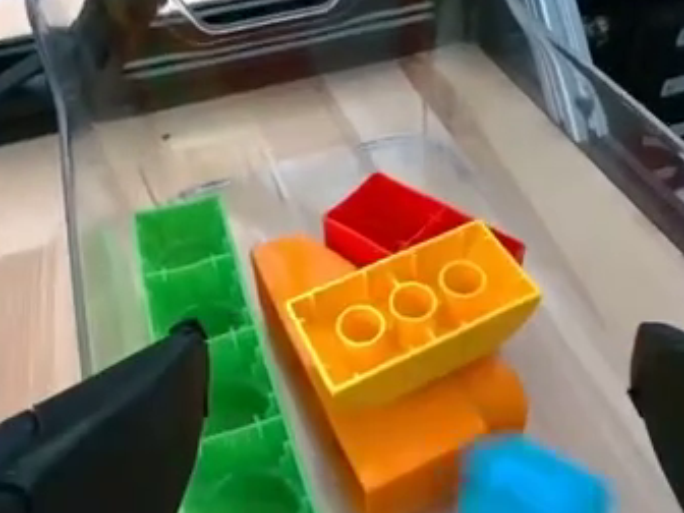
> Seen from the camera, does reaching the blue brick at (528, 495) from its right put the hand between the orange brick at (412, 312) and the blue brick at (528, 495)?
no
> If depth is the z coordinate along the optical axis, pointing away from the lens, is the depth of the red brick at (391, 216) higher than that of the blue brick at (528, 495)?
yes
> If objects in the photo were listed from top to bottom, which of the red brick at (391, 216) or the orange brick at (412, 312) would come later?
the orange brick
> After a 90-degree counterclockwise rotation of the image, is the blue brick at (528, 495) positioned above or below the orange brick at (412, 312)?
above
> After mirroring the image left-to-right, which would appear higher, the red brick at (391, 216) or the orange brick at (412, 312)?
the red brick
